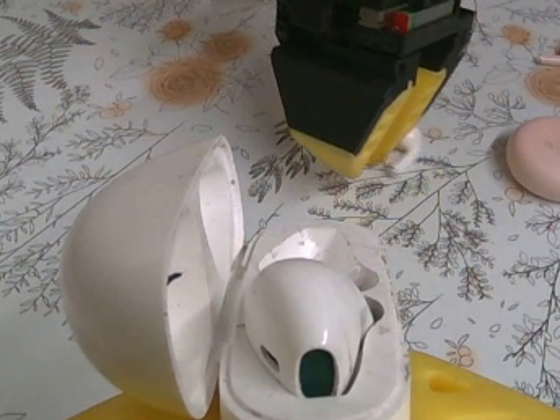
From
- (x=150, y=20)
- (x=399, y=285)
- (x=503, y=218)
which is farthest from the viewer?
(x=150, y=20)

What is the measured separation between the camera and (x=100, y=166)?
0.325 metres

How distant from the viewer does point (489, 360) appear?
25.0 cm

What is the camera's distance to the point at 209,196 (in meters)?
0.078

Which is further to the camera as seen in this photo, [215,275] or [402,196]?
[402,196]

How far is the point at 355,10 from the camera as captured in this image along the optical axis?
9.24 inches

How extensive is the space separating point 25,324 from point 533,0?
375mm

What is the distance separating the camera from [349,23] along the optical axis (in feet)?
0.780

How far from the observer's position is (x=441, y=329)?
260 mm

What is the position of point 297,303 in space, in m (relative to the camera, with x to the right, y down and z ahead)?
(0.002, 0.010, 0.068)

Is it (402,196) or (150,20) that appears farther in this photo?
(150,20)

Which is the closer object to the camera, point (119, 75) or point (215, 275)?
point (215, 275)

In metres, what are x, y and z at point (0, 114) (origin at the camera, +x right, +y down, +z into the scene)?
(-0.156, -0.053, 0.355)

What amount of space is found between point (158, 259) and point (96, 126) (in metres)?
0.297

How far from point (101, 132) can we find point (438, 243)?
18.6 centimetres

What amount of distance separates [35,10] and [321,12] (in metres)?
0.274

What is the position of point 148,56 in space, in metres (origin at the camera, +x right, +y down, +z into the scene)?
(-0.081, -0.095, 0.389)

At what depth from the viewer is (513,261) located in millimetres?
281

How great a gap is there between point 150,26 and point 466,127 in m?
0.213

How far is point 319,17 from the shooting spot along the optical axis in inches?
9.19

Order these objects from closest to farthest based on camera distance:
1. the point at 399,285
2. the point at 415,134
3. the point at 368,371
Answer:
the point at 368,371
the point at 399,285
the point at 415,134

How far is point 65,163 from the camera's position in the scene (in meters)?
0.328

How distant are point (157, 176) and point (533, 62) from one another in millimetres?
355
